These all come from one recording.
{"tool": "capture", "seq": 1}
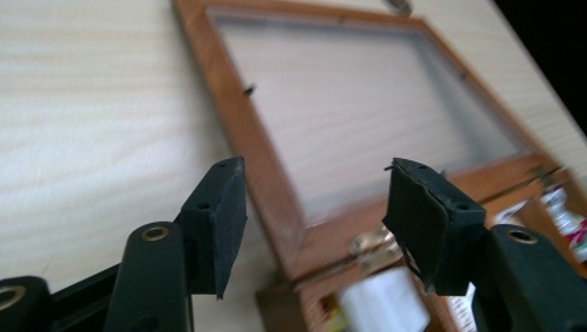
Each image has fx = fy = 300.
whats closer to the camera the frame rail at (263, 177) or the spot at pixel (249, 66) the frame rail at (263, 177)
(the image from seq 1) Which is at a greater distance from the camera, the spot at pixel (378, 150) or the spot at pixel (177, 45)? the spot at pixel (378, 150)
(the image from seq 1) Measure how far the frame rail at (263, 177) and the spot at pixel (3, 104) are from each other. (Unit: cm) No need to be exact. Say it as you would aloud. twelve centimetres
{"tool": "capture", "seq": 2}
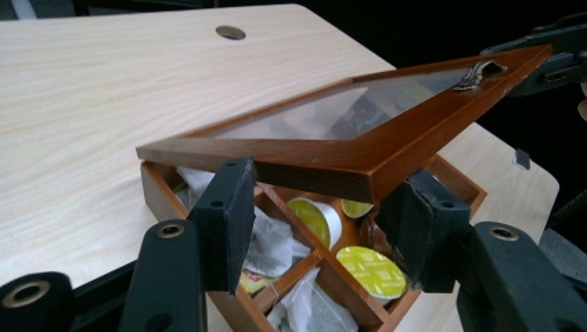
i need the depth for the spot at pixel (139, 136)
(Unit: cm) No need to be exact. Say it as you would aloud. thirty centimetres
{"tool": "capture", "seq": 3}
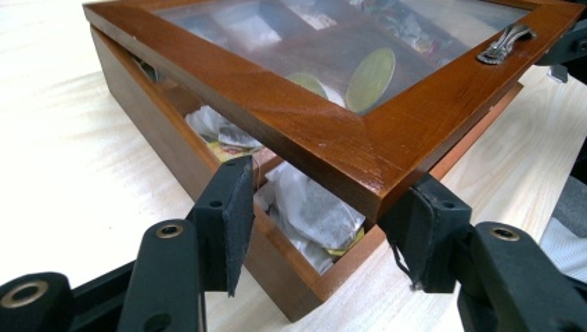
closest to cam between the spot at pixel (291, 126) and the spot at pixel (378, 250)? the spot at pixel (291, 126)
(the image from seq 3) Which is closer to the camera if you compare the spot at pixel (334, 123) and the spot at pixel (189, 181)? the spot at pixel (334, 123)
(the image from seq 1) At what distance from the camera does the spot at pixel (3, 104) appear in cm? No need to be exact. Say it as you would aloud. fourteen centimetres
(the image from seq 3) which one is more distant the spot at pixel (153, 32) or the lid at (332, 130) the spot at pixel (153, 32)
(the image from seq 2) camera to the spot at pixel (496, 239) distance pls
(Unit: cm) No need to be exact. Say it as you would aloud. six centimetres
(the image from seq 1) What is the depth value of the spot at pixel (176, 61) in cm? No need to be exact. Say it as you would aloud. nineteen centimetres
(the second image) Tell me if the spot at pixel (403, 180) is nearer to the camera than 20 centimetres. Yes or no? yes
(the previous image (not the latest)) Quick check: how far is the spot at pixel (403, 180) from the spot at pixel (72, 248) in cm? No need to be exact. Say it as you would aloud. twenty-four centimetres
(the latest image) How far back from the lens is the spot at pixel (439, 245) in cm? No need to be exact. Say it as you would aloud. seven centimetres
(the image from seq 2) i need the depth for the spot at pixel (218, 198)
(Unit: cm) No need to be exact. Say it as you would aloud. eight centimetres
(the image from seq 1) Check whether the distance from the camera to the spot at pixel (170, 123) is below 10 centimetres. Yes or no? no
